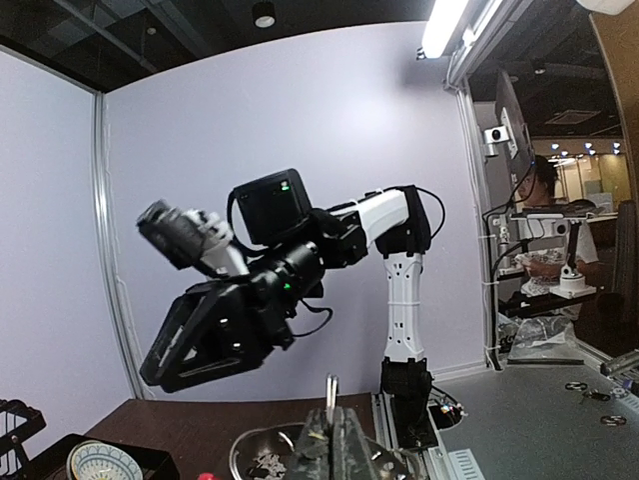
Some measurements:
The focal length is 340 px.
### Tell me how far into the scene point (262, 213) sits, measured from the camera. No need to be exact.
30 centimetres.

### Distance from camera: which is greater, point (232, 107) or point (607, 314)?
Point (607, 314).

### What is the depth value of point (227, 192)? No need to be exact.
81 centimetres.

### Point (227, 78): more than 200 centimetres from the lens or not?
No.

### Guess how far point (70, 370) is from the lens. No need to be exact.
63 centimetres.

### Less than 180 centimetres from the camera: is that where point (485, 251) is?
Yes.

